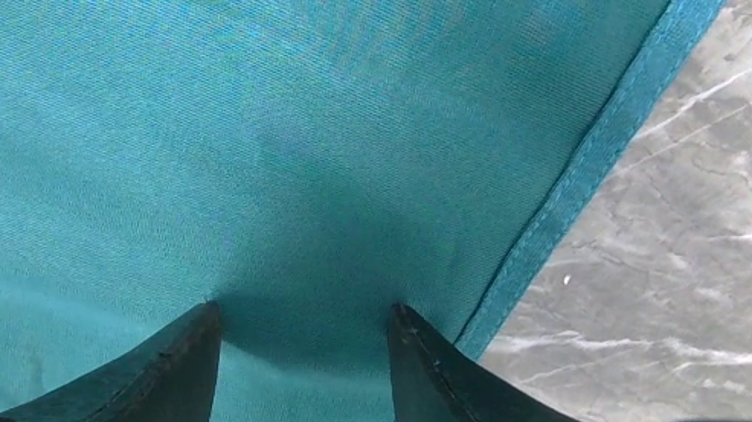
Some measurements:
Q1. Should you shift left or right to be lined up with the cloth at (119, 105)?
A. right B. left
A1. B

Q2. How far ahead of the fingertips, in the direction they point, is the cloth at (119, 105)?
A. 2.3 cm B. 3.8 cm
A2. A

